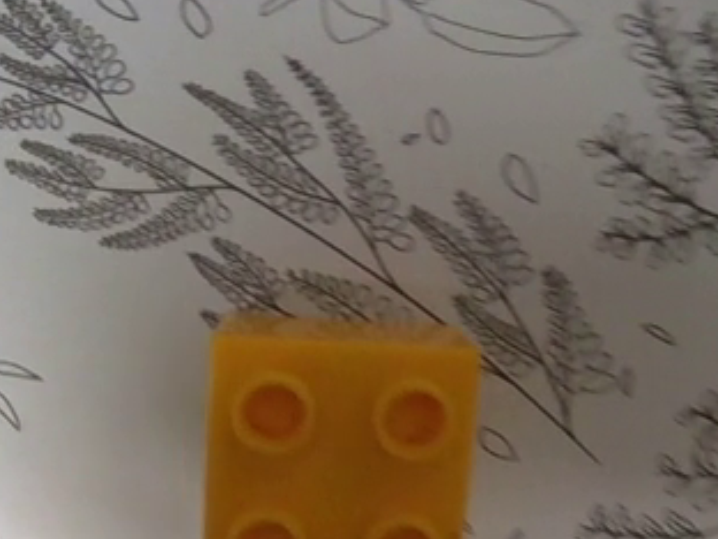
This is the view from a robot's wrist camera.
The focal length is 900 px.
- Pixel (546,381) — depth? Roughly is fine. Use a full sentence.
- From the lens, pixel (546,381) is about 5in away.
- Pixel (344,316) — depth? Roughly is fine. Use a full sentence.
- From the lens, pixel (344,316) is about 5in away.
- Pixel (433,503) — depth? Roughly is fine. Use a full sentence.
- From the lens, pixel (433,503) is about 4in away.
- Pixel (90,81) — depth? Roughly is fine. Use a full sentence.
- From the lens, pixel (90,81) is about 5in away.
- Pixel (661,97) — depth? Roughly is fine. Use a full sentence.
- From the lens, pixel (661,97) is about 5in away.
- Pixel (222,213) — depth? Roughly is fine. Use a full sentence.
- From the lens, pixel (222,213) is about 5in away.
